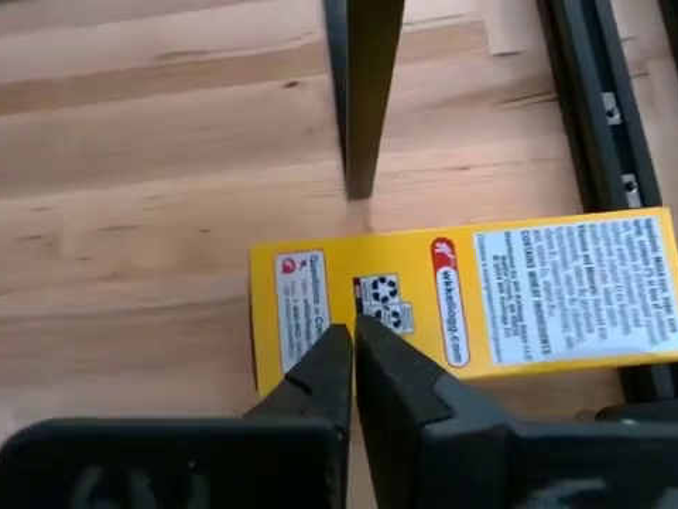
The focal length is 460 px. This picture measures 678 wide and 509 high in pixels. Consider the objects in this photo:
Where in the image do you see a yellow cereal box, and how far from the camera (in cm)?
(486,289), 14.2 cm

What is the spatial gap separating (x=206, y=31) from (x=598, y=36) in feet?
0.59

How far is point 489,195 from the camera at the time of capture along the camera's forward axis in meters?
0.20

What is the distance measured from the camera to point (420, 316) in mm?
139

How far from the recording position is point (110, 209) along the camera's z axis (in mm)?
207

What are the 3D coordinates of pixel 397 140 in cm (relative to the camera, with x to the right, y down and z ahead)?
(2.6, -5.1, 20.9)

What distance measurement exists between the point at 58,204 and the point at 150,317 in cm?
7.2

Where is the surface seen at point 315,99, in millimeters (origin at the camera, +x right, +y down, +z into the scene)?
(-11, -73, 215)

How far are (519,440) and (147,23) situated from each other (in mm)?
255

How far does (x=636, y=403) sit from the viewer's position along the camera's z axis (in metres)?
0.18

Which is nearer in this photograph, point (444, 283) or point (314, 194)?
point (444, 283)

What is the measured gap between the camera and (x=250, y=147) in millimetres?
211

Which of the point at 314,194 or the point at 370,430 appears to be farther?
the point at 314,194

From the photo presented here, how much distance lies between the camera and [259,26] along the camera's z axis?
222 millimetres

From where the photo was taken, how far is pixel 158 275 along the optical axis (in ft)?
0.66

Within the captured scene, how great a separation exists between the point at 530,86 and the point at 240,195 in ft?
0.46

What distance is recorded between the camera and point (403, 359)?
0.08 meters

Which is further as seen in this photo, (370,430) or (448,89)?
(448,89)
